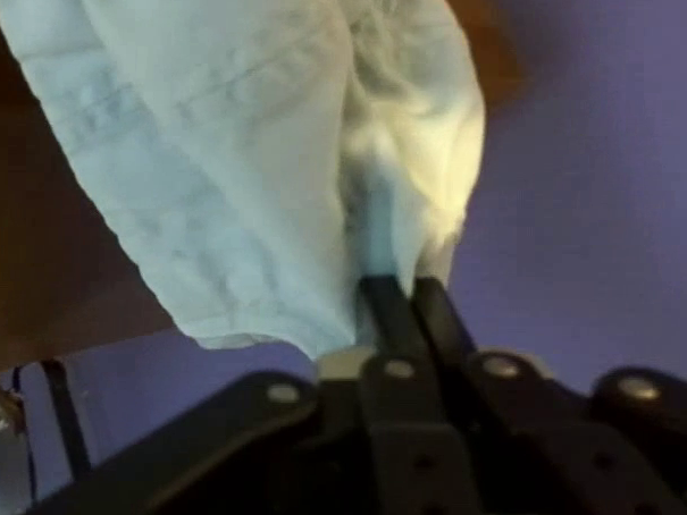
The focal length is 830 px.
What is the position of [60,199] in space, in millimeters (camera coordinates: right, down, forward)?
(-114, -24, 326)

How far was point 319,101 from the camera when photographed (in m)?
0.162

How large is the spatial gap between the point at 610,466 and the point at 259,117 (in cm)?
9.2

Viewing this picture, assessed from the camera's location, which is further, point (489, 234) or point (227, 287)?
point (489, 234)

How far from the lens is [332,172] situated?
0.537 feet

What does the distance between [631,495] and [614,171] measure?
0.364 metres

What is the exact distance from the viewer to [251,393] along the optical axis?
119mm

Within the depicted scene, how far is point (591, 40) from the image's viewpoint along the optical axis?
43.2 cm

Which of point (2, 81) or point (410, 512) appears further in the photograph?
point (2, 81)

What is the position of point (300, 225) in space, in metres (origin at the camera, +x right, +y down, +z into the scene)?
(-0.009, -0.006, 0.163)

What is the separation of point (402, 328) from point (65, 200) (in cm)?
22.6

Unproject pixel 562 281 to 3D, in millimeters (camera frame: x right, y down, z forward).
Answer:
(118, 13, 472)

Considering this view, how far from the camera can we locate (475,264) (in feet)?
1.677

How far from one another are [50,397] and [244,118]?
75.8 cm

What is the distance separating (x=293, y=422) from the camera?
11.5cm

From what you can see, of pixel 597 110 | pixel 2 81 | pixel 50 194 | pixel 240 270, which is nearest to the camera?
pixel 240 270

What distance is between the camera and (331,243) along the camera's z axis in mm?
164

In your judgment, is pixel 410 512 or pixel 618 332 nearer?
pixel 410 512

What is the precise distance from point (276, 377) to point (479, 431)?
3.0cm

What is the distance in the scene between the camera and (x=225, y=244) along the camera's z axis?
0.568ft

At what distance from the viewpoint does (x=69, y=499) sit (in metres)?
0.095

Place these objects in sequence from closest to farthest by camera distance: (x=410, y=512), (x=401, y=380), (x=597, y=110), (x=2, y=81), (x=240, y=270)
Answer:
(x=410, y=512), (x=401, y=380), (x=240, y=270), (x=2, y=81), (x=597, y=110)
